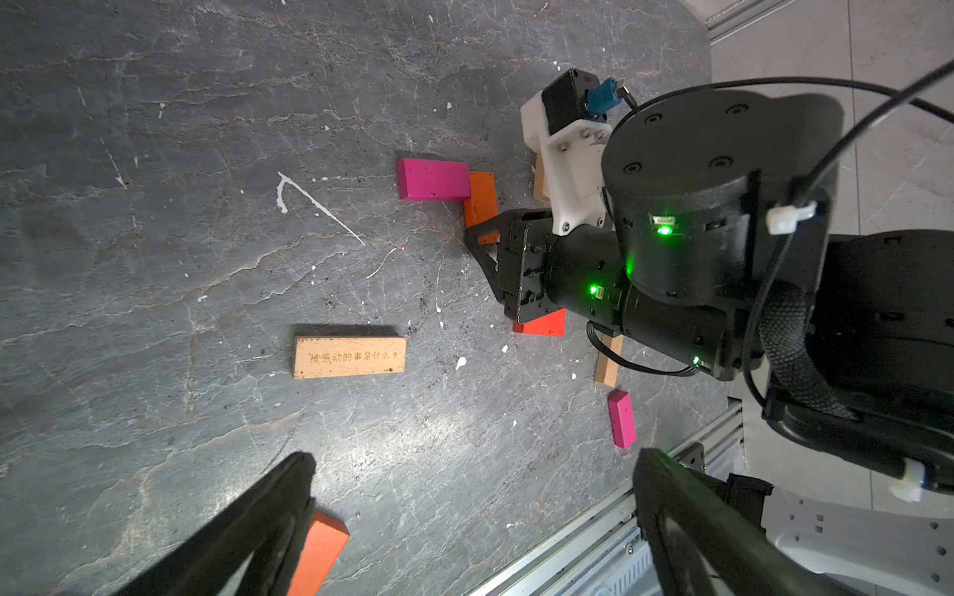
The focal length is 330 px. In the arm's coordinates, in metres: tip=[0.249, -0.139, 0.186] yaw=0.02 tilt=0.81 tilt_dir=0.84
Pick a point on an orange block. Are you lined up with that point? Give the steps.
Orange block: pixel (326, 541)
Going straight down, the gripper lands at: (333, 379)
Error right in the image ≈ -0.004 m
Error up in the image ≈ -0.096 m
Image right, in the arm's axes = (cos(yaw), sin(yaw)) = (cos(0.02), sin(0.02)) = (1.000, 0.020)
Image up, in the arm's axes = (-sin(yaw), cos(yaw)) = (-0.020, 1.000)
Move = error right × image right + error up × image up = -0.004 × (1.000, 0.020) + (-0.096) × (-0.020, 1.000) = (-0.002, -0.096) m
Goal = tip + move = (0.249, -0.139) + (-0.002, -0.096) = (0.247, -0.235) m
Length of the move = √((-0.002)² + (-0.096)²) = 0.096 m
Lined up (within 0.02 m)? 0.096 ≥ 0.02, so no
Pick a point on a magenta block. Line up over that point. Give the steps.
Magenta block: pixel (429, 181)
Going straight down, the gripper lands at: (333, 379)
Error right in the image ≈ 0.063 m
Error up in the image ≈ 0.143 m
Image right, in the arm's axes = (cos(yaw), sin(yaw)) = (cos(0.02), sin(0.02)) = (1.000, 0.020)
Image up, in the arm's axes = (-sin(yaw), cos(yaw)) = (-0.020, 1.000)
Move = error right × image right + error up × image up = 0.063 × (1.000, 0.020) + 0.143 × (-0.020, 1.000) = (0.060, 0.144) m
Goal = tip + move = (0.249, -0.139) + (0.060, 0.144) = (0.309, 0.005) m
Length of the move = √(0.060² + 0.144²) = 0.156 m
Lined up already (within 0.02 m)? 0.156 ≥ 0.02, so no
